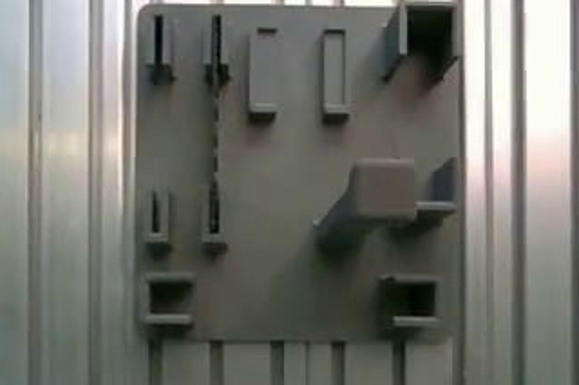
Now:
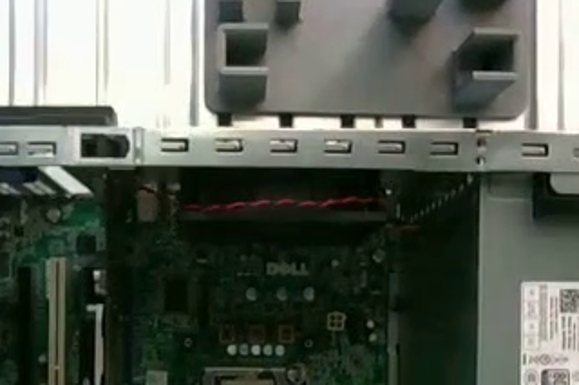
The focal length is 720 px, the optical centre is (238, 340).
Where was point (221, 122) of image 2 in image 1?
[152, 348]
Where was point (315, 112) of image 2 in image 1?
[245, 340]
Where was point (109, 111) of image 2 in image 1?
out of view
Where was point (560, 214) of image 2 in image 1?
out of view
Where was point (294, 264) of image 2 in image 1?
out of view
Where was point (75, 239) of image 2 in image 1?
out of view
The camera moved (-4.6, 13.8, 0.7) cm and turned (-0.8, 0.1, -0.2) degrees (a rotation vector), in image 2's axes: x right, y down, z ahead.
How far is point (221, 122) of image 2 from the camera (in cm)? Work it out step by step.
Match in image 1: (152, 348)
Lens distortion: small
Corrected for the turn = (152, 348) rotated by (0.8, -0.1, 0.2) degrees = (151, 338)
Parallax in y = 338 - 122 = 216 px
Pixels from centre = 338 - 340 = -2 px
Depth = (focal length · move down - pixels from centre · move ahead) / parallax = (720 · 13.8 - (-2) · 0.7) / 216 = (9936 - (-1.4)) / 216 = 9937.4 / 216 = 46.0 cm
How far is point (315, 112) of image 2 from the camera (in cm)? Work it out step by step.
Match in image 1: (245, 340)
Lens distortion: small
Corrected for the turn = (245, 340) rotated by (0.8, -0.1, 0.2) degrees = (244, 330)
Parallax in y = 330 - 112 = 218 px
Pixels from centre = 330 - 340 = -10 px
Depth = (focal length · move down - pixels from centre · move ahead) / parallax = (720 · 13.8 - (-10) · 0.7) / 218 = (9936 - (-7)) / 218 = 9943 / 218 = 45.6 cm
